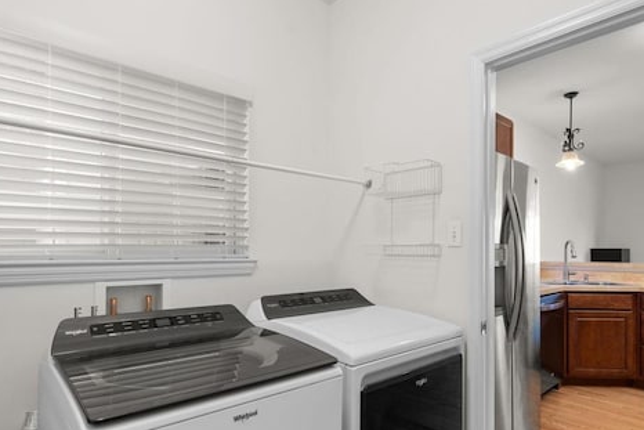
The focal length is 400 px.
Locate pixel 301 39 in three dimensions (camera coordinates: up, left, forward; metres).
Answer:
(0.99, 0.11, 2.36)

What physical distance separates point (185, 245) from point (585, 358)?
370 cm

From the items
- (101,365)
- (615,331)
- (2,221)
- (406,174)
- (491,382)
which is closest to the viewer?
(101,365)

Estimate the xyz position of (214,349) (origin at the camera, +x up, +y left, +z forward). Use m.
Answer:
(-0.43, 0.34, 1.26)

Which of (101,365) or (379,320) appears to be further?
(379,320)

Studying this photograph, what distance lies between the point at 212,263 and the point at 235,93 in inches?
32.5

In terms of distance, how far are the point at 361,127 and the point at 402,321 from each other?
110 cm

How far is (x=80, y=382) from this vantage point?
0.93 metres

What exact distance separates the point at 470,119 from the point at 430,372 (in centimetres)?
106

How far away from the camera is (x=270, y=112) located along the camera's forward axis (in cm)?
215

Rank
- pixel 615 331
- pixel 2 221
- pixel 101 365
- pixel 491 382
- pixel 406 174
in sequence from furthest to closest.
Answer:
1. pixel 615 331
2. pixel 406 174
3. pixel 491 382
4. pixel 2 221
5. pixel 101 365

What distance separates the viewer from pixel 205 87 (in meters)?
1.88

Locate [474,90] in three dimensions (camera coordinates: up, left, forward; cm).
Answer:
(52, -64, 172)

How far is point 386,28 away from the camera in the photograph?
2155mm

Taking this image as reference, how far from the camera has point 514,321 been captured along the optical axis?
6.94 feet

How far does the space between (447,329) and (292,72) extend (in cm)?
158

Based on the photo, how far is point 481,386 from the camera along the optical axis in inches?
64.0

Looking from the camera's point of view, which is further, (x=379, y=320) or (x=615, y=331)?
(x=615, y=331)

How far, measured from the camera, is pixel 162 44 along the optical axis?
1.79 metres

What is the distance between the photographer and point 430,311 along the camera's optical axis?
6.01 feet

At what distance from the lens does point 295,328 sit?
1.46 metres

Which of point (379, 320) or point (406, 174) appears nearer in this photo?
point (379, 320)

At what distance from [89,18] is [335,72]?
1290mm
